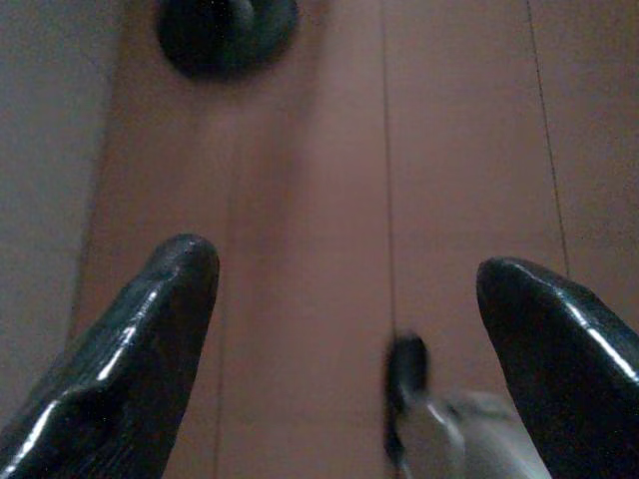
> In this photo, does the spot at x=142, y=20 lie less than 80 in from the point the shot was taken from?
Yes
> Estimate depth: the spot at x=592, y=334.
6.4 cm.
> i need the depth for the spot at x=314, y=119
The depth is 79.6 cm.
